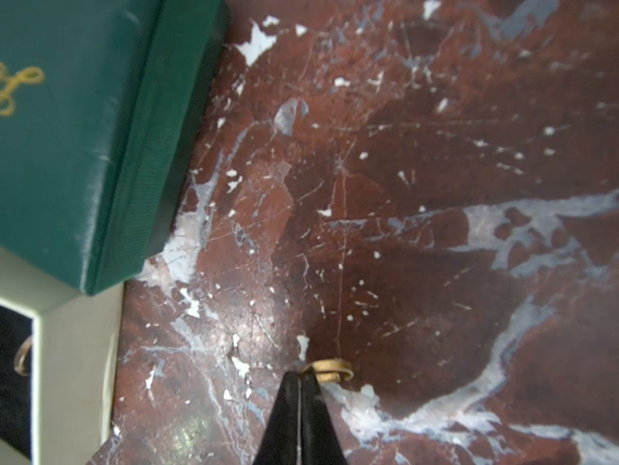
How far off is pixel (520, 256) from whoever took this picture? [mm]
=> Somewhere near 86mm.
Find out if pixel (80, 445) is farther than 200mm from the camera
=> no
is pixel (359, 104) closer than 54mm to the camera
=> no
what's the real distance pixel (2, 287) to pixel (520, 256)
[mm]
=> 161mm or so.
Calculate the distance from pixel (359, 104) to pixel (355, 206). [mm]
=> The distance is about 30mm.
